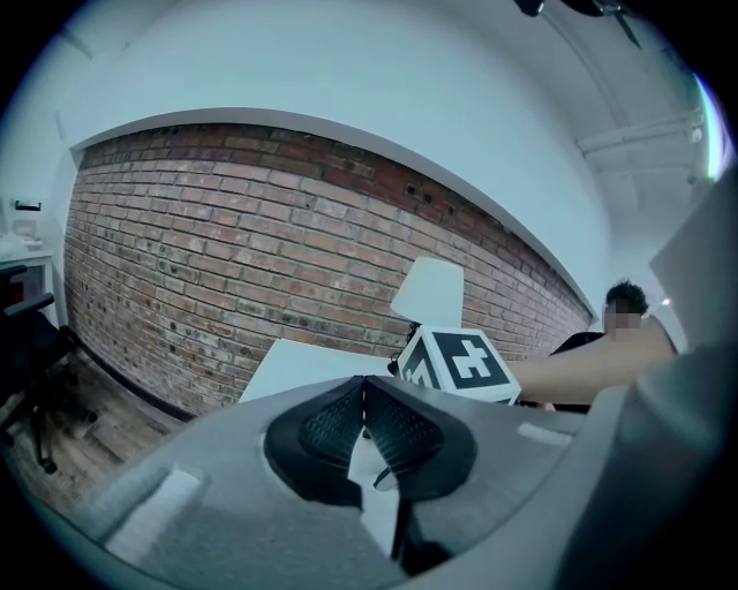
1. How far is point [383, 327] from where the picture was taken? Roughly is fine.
Point [383, 327] appears at a camera distance of 67 cm.
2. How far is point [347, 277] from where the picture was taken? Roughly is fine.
Point [347, 277] appears at a camera distance of 61 cm.
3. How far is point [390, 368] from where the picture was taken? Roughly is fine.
Point [390, 368] appears at a camera distance of 53 cm.
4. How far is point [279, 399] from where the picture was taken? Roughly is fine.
Point [279, 399] appears at a camera distance of 7 cm.
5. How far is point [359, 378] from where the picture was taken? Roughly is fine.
Point [359, 378] appears at a camera distance of 10 cm.
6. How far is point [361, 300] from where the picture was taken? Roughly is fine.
Point [361, 300] appears at a camera distance of 63 cm.
